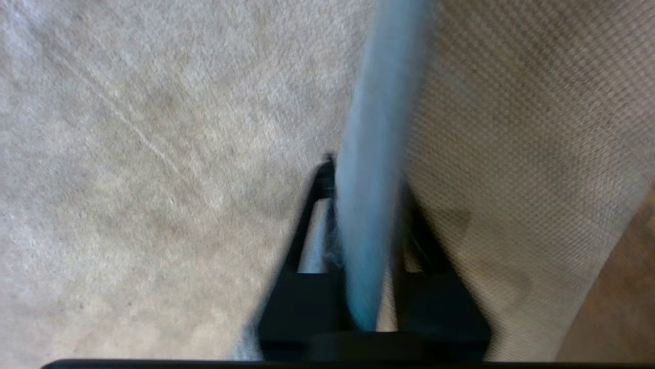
How much distance separates the camera from the surface at (133, 290)? Reply in plain English. The distance from the camera to the surface at (133, 290) is 34.9cm.
Can you tell how far the surface at (303, 174) is from the camera? Reply in plain English. The distance from the camera to the surface at (303, 174) comes out to 27.1cm.
is the surface at (118, 220) further away than 20cm from cam
Reply YES or NO. YES.
What is the depth value of the surface at (140, 262)? Reply in plain English. The estimated depth of the surface at (140, 262) from the camera is 32.8cm.
